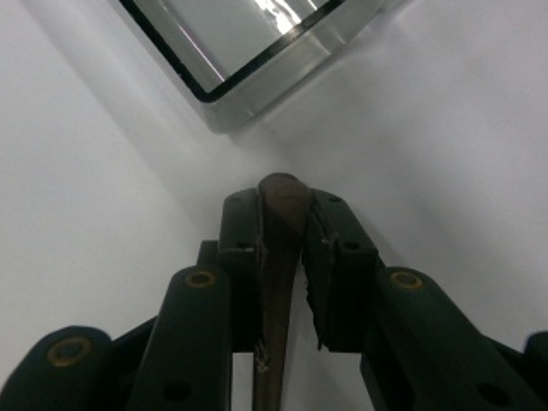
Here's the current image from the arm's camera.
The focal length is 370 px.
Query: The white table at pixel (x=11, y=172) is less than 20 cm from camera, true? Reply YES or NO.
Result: YES
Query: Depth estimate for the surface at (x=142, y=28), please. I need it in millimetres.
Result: 73 mm from the camera.
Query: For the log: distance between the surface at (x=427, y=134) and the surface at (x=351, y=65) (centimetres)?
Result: I get 3.3 cm.
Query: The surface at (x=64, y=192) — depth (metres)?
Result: Roughly 0.113 m from the viewpoint.
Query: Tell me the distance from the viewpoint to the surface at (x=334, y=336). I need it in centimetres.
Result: Around 7.9 cm.
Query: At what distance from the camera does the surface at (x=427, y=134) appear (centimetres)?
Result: I'd estimate 12.5 cm.
